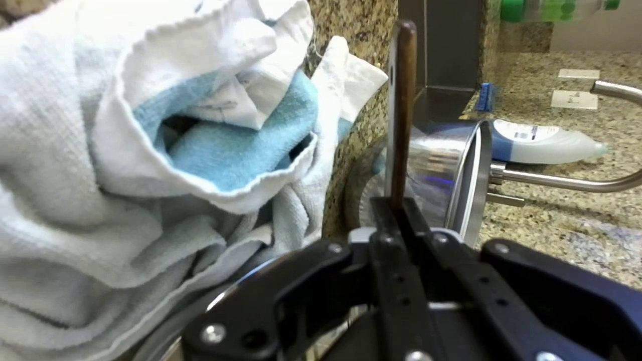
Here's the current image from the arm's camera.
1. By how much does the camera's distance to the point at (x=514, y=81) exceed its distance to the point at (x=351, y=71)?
The gap is 0.992 meters.
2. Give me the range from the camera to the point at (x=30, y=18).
0.133 meters.
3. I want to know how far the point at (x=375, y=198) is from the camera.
Around 0.166 meters.
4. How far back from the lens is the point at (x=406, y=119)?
Its depth is about 0.134 meters.
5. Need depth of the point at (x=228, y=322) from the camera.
The camera is 0.088 meters from the point at (x=228, y=322).
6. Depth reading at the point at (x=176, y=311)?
Depth: 0.216 meters.
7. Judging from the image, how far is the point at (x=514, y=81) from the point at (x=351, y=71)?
Around 1.228 meters.
